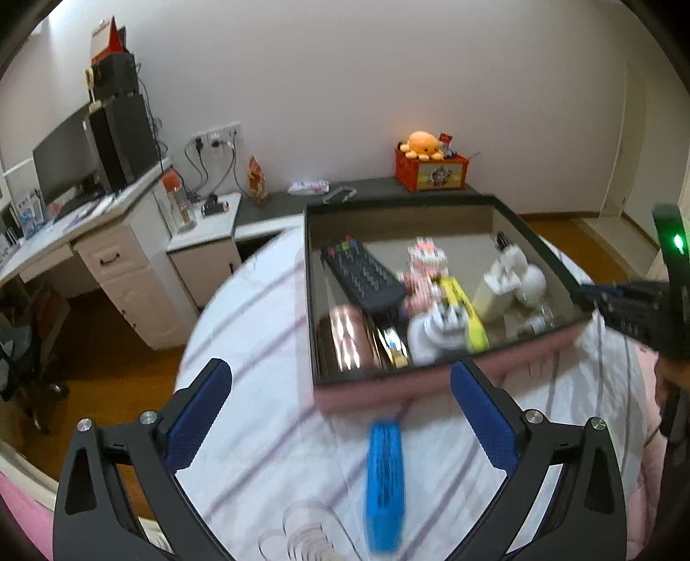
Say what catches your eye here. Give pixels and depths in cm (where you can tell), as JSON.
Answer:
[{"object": "pink box", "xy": [388, 390], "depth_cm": 17.5}, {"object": "black remote", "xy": [360, 276], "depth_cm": 25.5}, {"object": "blue bar", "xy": [383, 465], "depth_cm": 15.0}, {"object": "white desk", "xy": [108, 241]}, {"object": "copper case", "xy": [349, 340], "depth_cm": 19.2}]

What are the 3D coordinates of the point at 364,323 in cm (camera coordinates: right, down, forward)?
(2.0, 3.1, 20.8)

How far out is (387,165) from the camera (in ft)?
4.167

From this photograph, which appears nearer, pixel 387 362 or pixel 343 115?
pixel 387 362

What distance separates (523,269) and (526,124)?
5.627ft

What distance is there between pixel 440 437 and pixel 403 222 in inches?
10.51

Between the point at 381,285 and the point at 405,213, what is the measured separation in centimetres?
14.8

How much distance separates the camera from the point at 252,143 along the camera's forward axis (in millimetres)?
1059

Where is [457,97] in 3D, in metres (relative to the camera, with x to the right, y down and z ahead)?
(0.629, -0.981, 1.044)

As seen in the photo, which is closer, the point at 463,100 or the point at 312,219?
the point at 312,219

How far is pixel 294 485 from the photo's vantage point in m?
0.148

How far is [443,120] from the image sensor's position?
1.133 meters

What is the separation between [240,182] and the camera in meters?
1.164

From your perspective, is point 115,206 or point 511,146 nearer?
point 115,206

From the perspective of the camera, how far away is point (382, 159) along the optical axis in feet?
4.092

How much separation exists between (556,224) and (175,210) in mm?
2683

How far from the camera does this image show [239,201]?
115.5cm

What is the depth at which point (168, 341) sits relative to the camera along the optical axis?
1040 mm
